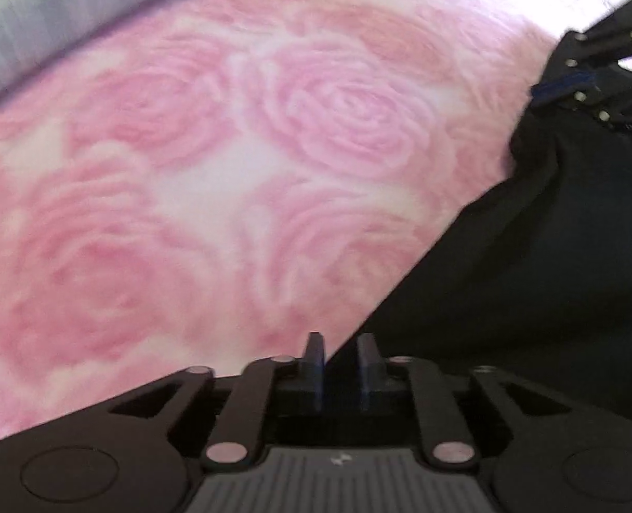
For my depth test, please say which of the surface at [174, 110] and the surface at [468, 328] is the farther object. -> The surface at [174, 110] is farther.
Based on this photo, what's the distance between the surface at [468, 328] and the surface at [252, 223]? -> The distance is about 11.7 cm.
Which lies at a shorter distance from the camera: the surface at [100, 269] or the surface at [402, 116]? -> The nearer one is the surface at [100, 269].
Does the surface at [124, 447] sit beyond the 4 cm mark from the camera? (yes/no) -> yes
